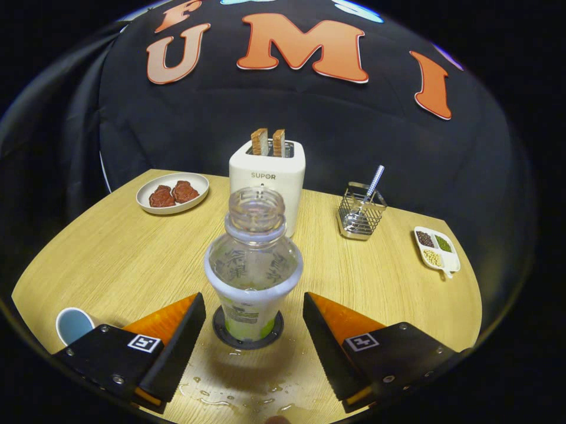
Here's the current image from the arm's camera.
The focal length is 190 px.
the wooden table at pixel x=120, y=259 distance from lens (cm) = 24.7
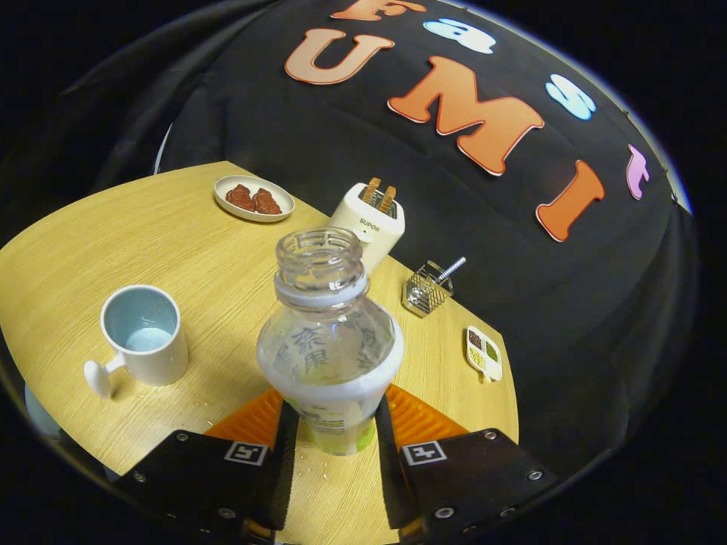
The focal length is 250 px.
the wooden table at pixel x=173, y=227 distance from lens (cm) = 34.5
